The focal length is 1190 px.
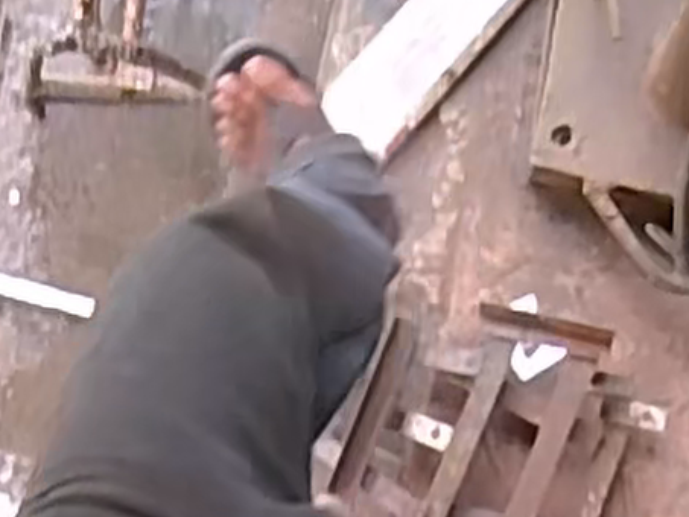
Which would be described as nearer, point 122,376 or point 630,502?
point 122,376

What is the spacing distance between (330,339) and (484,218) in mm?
489

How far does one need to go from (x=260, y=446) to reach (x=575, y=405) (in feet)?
2.005

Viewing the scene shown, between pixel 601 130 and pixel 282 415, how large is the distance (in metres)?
0.633

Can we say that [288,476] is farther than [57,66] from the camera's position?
No

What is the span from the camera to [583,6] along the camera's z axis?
1.242m

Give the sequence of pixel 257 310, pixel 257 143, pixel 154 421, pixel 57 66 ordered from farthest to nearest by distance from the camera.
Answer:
pixel 57 66, pixel 257 143, pixel 257 310, pixel 154 421

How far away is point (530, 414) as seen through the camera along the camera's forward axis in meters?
1.231

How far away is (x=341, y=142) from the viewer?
43.66 inches

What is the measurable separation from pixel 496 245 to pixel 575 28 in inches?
9.37

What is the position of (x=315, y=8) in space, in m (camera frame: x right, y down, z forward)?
(-0.036, -0.307, 1.486)

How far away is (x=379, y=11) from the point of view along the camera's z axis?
135.9 centimetres

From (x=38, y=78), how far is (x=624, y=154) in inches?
26.63

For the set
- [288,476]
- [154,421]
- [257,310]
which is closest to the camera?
[154,421]

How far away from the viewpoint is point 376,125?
4.252ft

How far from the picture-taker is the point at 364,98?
1.306m

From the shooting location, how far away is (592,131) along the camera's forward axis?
123.2 centimetres

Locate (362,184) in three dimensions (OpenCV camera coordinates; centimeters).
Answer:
(1.6, -6.4, 105.4)

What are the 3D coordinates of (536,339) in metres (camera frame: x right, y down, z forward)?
(0.196, 0.084, 1.223)

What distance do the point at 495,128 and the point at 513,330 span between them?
22.6cm

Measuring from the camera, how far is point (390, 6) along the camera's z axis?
4.445 ft

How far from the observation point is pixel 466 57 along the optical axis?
1.280 meters
